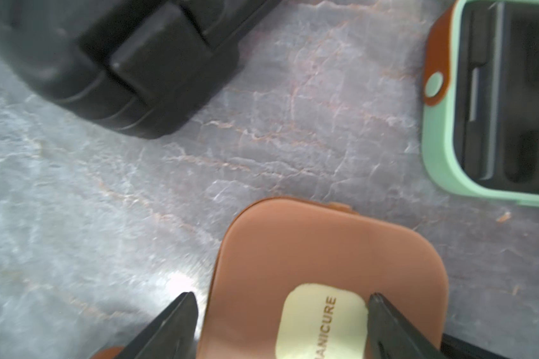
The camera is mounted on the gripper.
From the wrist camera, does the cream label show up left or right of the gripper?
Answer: Right.
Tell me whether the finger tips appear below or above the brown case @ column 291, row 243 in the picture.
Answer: In the picture, the finger tips are below the brown case @ column 291, row 243.
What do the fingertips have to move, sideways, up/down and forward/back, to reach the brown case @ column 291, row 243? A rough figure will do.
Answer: Right: 0 inches, up: 1 inch and forward: 1 inch.
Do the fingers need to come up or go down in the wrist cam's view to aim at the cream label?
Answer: Down.
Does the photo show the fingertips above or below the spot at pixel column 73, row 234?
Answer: The fingertips appear below the spot at pixel column 73, row 234 in the photo.
